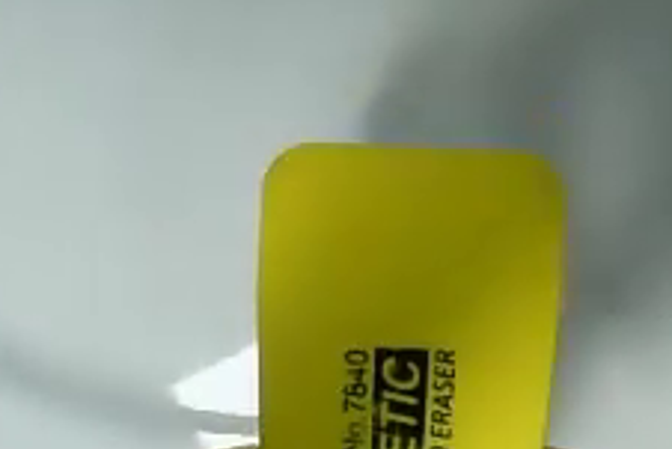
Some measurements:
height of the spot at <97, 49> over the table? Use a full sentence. Measured up from the table, the spot at <97, 49> is at 0.0 centimeters.
